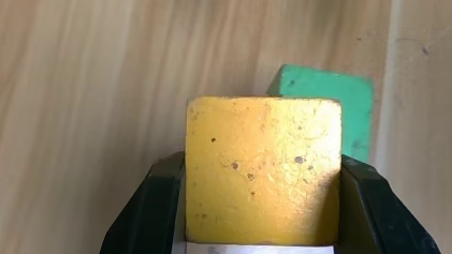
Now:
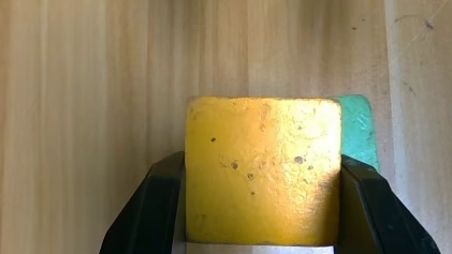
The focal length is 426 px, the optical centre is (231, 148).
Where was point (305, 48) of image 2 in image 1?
[313, 47]
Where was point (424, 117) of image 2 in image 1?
[408, 129]
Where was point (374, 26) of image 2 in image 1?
[377, 41]
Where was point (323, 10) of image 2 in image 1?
[335, 17]
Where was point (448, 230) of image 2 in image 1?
hidden
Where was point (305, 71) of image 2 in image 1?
[310, 67]
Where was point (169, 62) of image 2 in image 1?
[187, 34]
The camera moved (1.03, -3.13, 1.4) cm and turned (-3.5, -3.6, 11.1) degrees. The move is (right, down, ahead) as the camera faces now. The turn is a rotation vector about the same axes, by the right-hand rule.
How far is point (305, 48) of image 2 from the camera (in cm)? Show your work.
In image 1: (313, 47)
Lens distortion: small
Corrected for the turn = (313, 47) rotated by (3.5, 3.6, -11.1) degrees = (318, 1)
Shift in y = 1 − 48 = -47 px
Pixels from centre = 1 − 148 = -147 px
Depth = (focal length × move down − pixels from centre × move ahead) ÷ shift = (426 × (-3.13) − (-147) × 1.4) ÷ (-47) = (-1333.38 − (-205.8)) ÷ (-47) = -1127.58 ÷ (-47) = 24.0 cm
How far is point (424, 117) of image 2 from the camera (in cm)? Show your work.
In image 1: (408, 129)
Lens distortion: small
Corrected for the turn = (408, 129) rotated by (3.5, 3.6, -11.1) degrees = (432, 64)
Shift in y = 64 − 117 = -53 px
Pixels from centre = 64 − 148 = -84 px
Depth = (focal length × move down − pixels from centre × move ahead) ÷ shift = (426 × (-3.13) − (-84) × 1.4) ÷ (-53) = (-1333.38 − (-117.6)) ÷ (-53) = -1215.78 ÷ (-53) = 22.9 cm
